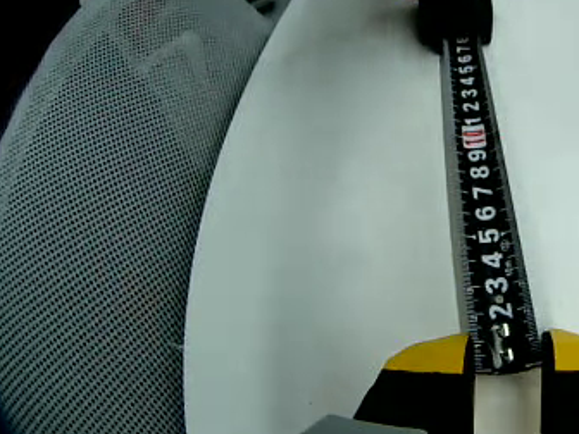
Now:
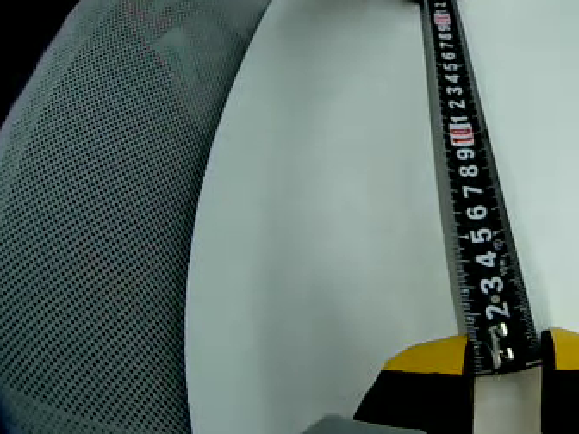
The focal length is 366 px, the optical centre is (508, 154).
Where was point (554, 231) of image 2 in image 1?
out of view
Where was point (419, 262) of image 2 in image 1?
hidden
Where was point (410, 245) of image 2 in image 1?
hidden
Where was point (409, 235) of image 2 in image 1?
hidden
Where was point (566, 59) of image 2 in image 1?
out of view
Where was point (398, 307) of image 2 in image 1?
hidden
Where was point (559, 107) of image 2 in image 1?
out of view
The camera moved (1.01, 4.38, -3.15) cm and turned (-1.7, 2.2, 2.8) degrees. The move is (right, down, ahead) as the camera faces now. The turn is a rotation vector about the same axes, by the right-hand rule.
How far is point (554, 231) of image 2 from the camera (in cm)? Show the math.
Same point in image 1: out of view, so can't triangulate
Depth ≈ 14.9 cm
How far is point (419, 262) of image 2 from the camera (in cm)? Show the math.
Same point in image 1: hidden, so can't triangulate
Depth ≈ 14.4 cm
